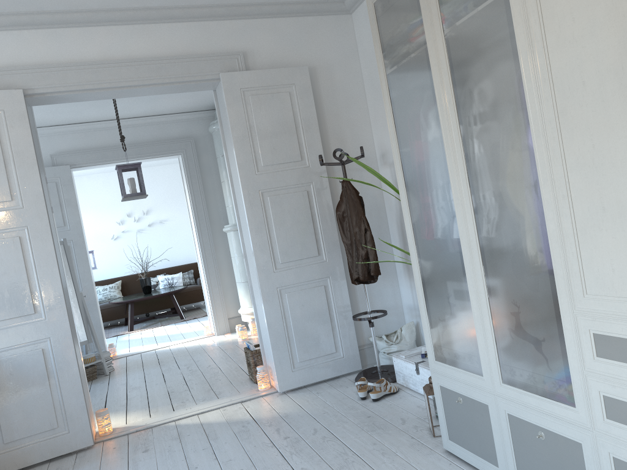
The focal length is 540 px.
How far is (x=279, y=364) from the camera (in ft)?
12.9

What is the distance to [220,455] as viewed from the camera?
304cm

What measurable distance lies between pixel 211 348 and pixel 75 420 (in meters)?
2.64

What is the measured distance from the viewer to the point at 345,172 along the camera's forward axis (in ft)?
12.6

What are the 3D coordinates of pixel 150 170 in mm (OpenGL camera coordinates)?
(-3142, 1441, -10492)

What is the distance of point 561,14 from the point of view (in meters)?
1.52

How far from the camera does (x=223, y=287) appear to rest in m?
6.93

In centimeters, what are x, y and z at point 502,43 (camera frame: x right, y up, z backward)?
(146, 156, -420)

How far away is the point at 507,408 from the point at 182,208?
9.31 metres

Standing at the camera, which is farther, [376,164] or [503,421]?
[376,164]

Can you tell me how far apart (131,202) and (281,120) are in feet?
23.5

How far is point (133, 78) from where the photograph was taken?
3.69m

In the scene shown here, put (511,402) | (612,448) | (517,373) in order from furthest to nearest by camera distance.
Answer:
(517,373) → (511,402) → (612,448)

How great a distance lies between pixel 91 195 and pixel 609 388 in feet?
32.8

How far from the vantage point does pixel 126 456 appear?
3274 millimetres

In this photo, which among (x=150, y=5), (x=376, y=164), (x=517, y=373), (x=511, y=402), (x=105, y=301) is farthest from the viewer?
(x=105, y=301)

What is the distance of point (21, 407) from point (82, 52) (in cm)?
232

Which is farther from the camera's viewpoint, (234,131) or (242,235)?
(242,235)

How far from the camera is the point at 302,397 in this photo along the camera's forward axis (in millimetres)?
3797

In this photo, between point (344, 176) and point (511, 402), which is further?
point (344, 176)

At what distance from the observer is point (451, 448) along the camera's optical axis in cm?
254

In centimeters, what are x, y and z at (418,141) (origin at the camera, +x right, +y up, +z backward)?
(96, 95, -497)

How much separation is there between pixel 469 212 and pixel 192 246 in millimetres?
9146
